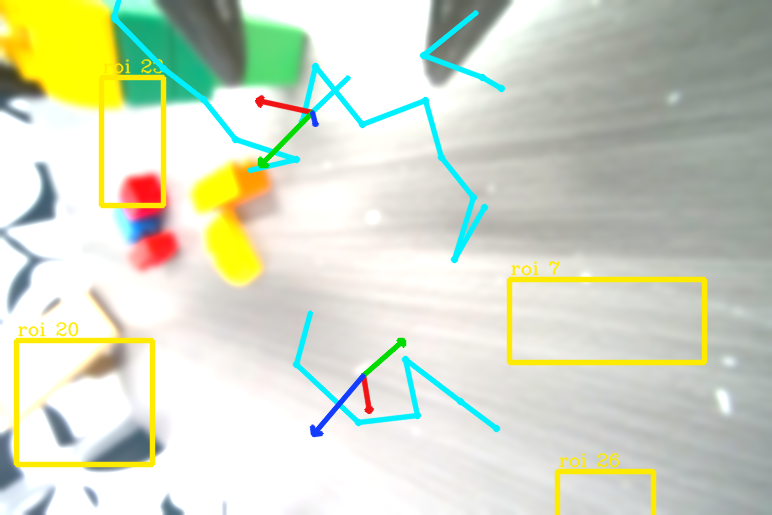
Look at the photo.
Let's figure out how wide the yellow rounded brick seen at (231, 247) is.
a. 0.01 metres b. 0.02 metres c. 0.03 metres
c
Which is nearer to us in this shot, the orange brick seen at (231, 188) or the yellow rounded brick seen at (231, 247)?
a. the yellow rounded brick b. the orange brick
b
